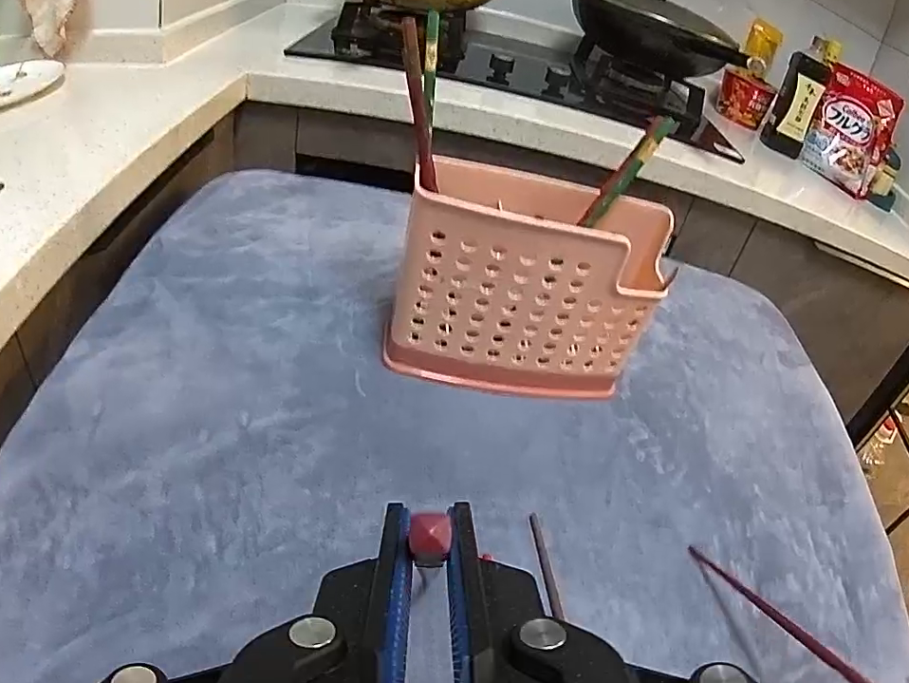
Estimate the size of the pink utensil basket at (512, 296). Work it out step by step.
Physical size ≈ 15.9 cm
Edge pixels: (511, 392), (551, 179)
Size in pixels = √((551 − 511)² + (392 − 179)²) = 217 px
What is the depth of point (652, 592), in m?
0.332
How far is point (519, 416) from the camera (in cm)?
42.0
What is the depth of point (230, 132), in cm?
74.7
